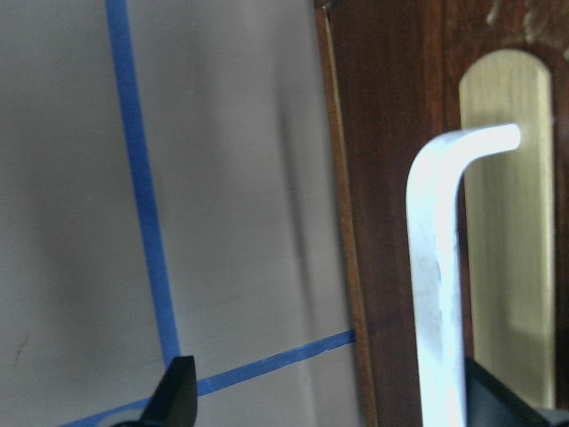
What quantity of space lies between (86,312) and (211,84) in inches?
5.56

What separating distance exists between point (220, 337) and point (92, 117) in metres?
0.144

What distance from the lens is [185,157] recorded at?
0.232 m

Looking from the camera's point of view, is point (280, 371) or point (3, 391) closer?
point (3, 391)

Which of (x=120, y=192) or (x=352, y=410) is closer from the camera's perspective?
(x=120, y=192)

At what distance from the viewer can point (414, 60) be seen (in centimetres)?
18.8

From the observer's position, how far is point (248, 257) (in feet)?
0.839

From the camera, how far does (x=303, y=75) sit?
10.24 inches

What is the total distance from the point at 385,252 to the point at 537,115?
0.127m

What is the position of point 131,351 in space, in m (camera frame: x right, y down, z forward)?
(-0.087, 0.076, 0.230)

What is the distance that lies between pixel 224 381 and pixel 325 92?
0.194 meters

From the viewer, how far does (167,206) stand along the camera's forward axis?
0.230 metres

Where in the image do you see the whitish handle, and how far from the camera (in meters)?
(436, 266), 0.126 meters

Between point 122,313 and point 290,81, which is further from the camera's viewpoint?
point 290,81

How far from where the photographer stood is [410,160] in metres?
0.205

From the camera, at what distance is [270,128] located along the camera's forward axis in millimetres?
254

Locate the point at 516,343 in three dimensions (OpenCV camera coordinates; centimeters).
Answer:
(7.9, 4.4, 14.2)

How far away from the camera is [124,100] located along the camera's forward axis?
0.706 feet
